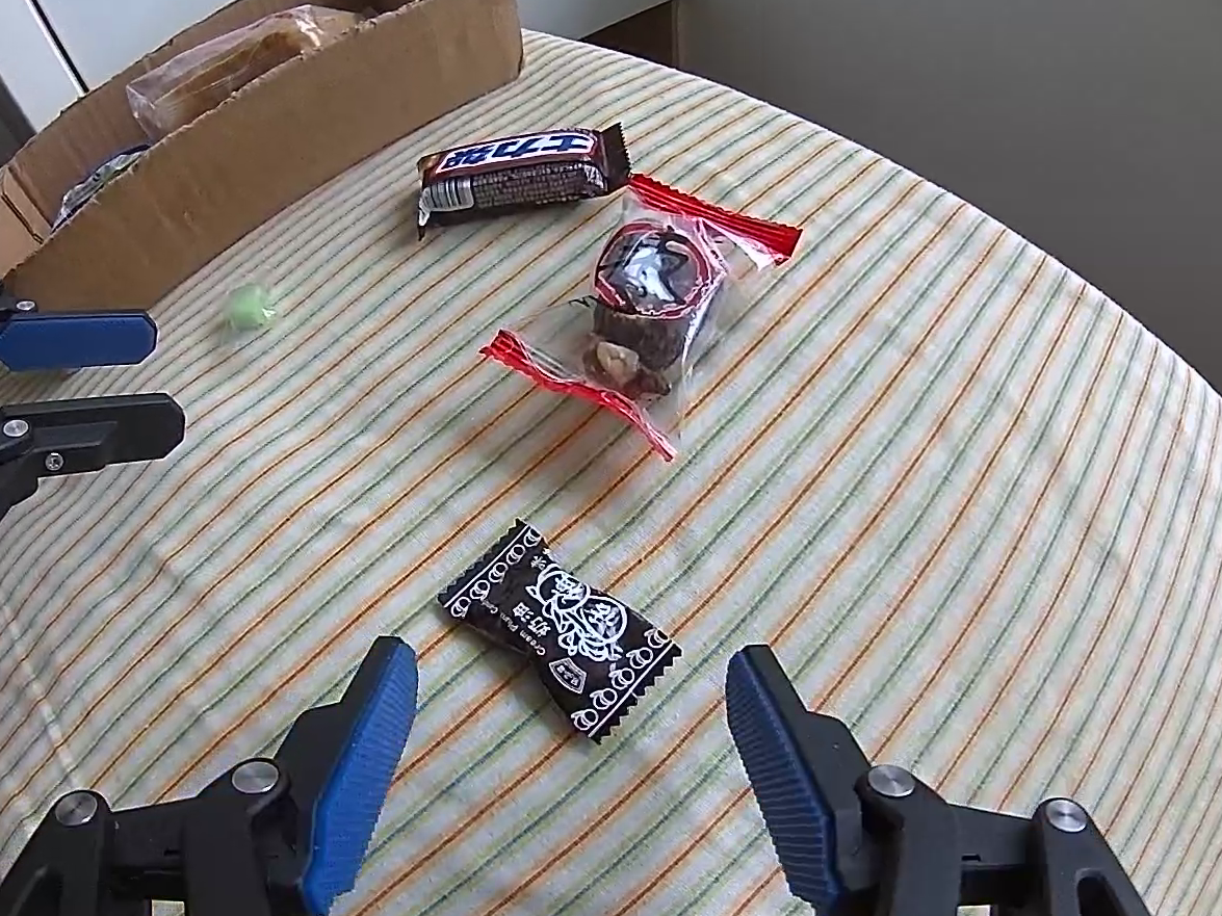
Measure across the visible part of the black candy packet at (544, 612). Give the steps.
True span ≈ 5.0 cm
Opposite edges: (482, 555), (639, 699)
Span in the image = √((639 − 482)² + (699 − 555)²) = 213 px
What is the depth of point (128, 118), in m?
0.26
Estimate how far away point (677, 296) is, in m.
0.15
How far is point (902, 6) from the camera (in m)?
0.42
